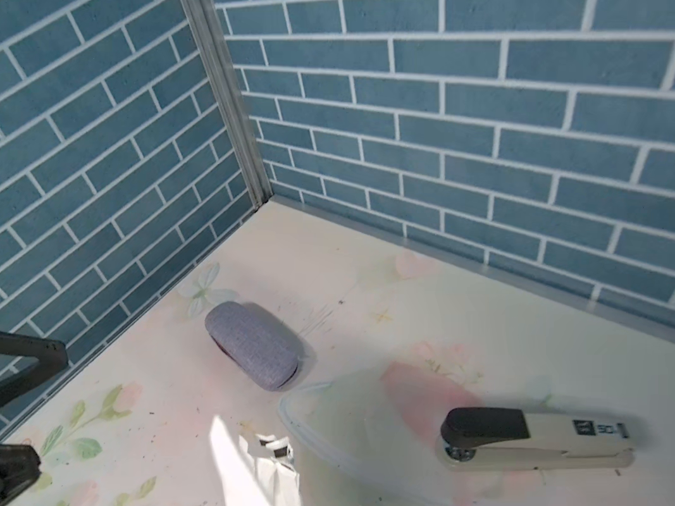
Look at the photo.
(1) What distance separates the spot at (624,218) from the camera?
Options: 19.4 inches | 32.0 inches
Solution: 19.4 inches
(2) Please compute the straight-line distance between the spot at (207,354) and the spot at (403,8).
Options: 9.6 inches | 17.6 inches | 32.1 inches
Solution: 17.6 inches
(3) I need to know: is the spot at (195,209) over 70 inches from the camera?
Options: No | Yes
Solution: No
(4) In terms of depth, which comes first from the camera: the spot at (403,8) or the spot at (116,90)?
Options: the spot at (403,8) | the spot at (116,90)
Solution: the spot at (403,8)
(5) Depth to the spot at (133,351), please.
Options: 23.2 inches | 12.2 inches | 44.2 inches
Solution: 23.2 inches
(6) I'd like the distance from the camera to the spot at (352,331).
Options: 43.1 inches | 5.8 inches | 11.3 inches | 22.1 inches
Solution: 22.1 inches
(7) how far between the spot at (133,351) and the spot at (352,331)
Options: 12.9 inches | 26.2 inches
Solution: 12.9 inches
